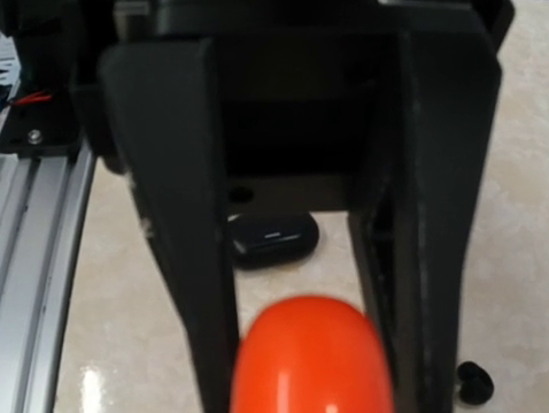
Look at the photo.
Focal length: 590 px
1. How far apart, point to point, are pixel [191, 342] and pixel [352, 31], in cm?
approx. 6.4 cm
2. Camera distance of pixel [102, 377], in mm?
approx. 329 mm
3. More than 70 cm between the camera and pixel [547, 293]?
nope
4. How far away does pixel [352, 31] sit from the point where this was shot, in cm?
approx. 10.9 cm
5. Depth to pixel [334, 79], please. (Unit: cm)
approx. 11.8 cm
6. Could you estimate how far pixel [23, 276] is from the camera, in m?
approx. 0.374 m
